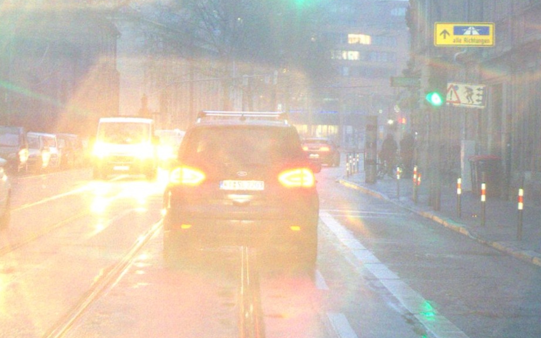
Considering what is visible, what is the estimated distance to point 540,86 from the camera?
164 feet

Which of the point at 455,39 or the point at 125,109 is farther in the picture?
the point at 455,39

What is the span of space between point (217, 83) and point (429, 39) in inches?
897

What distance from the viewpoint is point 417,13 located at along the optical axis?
45143 millimetres

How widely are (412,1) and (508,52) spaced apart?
95.4 inches

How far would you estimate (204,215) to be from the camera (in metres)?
22.9

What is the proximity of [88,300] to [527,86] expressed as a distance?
33403 millimetres

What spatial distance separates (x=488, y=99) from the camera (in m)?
50.8

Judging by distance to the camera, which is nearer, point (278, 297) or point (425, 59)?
point (278, 297)

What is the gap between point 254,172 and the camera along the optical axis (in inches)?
909

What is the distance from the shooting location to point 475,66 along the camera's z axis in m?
50.7

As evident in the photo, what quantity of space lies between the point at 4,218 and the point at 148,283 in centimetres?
680

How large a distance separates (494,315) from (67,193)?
715 inches

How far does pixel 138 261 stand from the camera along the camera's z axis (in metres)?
22.9

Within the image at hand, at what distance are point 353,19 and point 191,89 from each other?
22699mm

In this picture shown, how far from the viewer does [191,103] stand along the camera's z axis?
75.1ft

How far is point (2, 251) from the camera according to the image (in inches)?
1139

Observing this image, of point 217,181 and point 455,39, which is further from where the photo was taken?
point 455,39

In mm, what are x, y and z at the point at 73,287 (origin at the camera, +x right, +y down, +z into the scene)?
(-1952, 1163, 19998)

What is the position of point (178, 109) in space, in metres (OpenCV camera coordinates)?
(-1.05, -0.67, 22.87)

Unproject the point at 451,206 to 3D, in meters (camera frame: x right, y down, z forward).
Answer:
(4.07, 0.83, 45.26)
